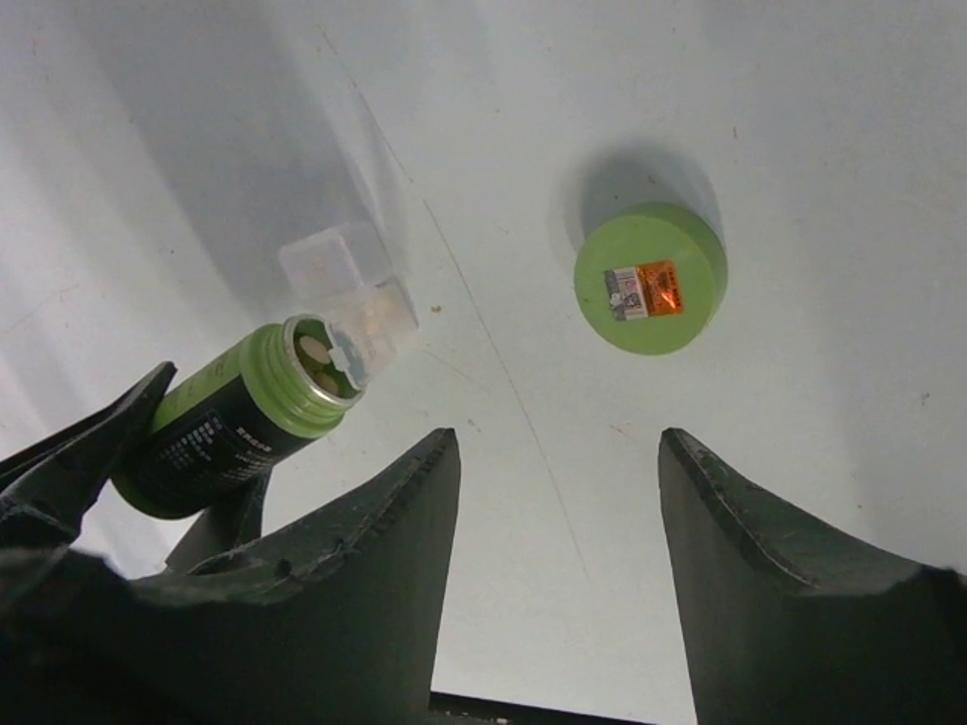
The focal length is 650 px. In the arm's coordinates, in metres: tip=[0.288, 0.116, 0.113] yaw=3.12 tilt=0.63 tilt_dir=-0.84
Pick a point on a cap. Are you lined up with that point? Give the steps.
Cap: pixel (648, 283)
Going straight down, the gripper lands at: (670, 324)
Gap right in the picture ~ -0.008 m
Gap up in the picture ~ 0.013 m
Picture right, in the arm's axes = (cos(yaw), sin(yaw)) = (cos(3.12), sin(3.12)) = (-1.000, 0.022)
Picture up, in the arm's axes = (-sin(yaw), cos(yaw)) = (-0.022, -1.000)
Move = gap right * picture right + gap up * picture up = -0.008 * (-1.000, 0.022) + 0.013 * (-0.022, -1.000) = (0.008, -0.013) m
New position = tip + move = (0.288, 0.116) + (0.008, -0.013) = (0.296, 0.103) m
Distance to move = sqrt(0.008**2 + (-0.013)**2) = 0.015 m
Lined up (within 0.02 m)? 0.015 < 0.02, so yes
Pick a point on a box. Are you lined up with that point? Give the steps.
Box: pixel (325, 257)
Going straight down, the gripper lands at: (670, 324)
Gap right in the picture ~ -0.145 m
Gap up in the picture ~ 0.007 m
Picture right, in the arm's axes = (cos(yaw), sin(yaw)) = (cos(3.12), sin(3.12)) = (-1.000, 0.022)
Picture up, in the arm's axes = (-sin(yaw), cos(yaw)) = (-0.022, -1.000)
Move = gap right * picture right + gap up * picture up = -0.145 * (-1.000, 0.022) + 0.007 * (-0.022, -1.000) = (0.145, -0.010) m
New position = tip + move = (0.288, 0.116) + (0.145, -0.010) = (0.433, 0.106) m
Distance to move = sqrt(0.145**2 + (-0.010)**2) = 0.145 m
Lined up (within 0.02 m)? 0.145 >= 0.02, so no
